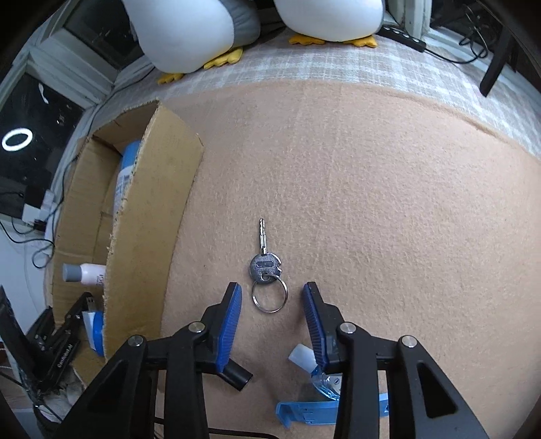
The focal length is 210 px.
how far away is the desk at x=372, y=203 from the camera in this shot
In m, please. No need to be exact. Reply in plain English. From the lens, the desk at x=372, y=203 is about 0.12m away.
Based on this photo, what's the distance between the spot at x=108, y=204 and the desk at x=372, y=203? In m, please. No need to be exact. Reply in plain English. The segment joining the spot at x=108, y=204 and the desk at x=372, y=203 has a length of 0.28m.
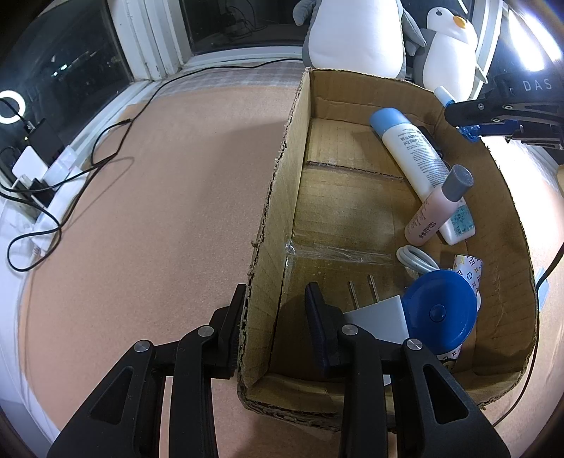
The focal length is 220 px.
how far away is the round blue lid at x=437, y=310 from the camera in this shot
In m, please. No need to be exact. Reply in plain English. From the lens, the round blue lid at x=437, y=310 is about 0.09m away.
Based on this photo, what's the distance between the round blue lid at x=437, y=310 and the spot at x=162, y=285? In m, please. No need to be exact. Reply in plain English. The segment joining the round blue lid at x=437, y=310 and the spot at x=162, y=285 has a length of 0.18m.
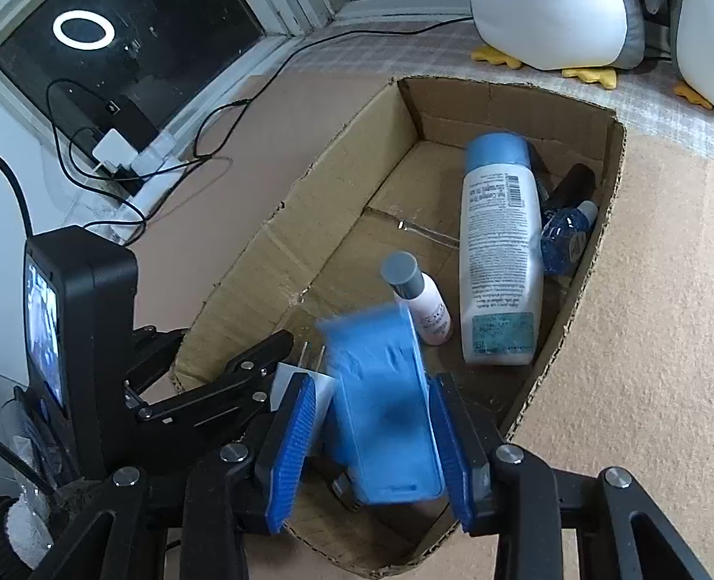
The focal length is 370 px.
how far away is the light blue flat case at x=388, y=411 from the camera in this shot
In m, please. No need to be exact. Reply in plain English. From the lens, the light blue flat case at x=388, y=411 is about 0.11m away.
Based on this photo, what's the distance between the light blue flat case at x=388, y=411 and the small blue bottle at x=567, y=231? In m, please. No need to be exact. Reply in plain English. The segment joining the light blue flat case at x=388, y=411 and the small blue bottle at x=567, y=231 has a length of 0.13m.
